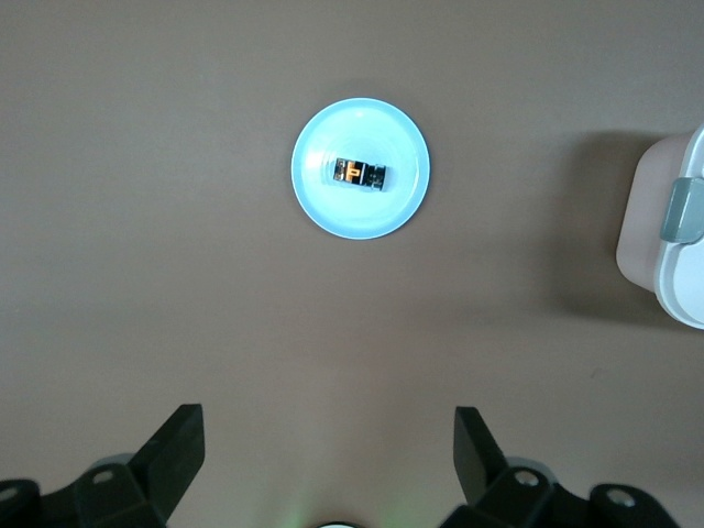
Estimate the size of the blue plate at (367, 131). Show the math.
True size ≈ 18.5 cm
Opposite edges: (311, 217), (410, 119)
Size in the image = √((410 - 311)² + (217 - 119)²) = 139 px
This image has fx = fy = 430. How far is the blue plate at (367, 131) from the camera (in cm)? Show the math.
Distance = focal length × true size / size in the image = 430 × 18.5 / 139 = 57.2 cm
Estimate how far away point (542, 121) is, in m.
0.559
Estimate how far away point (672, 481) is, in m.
0.640
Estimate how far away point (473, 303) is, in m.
0.610
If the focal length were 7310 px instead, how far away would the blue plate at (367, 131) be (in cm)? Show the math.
Distance = focal length × true size / size in the image = 7310 × 18.5 / 139 = 972.9 cm
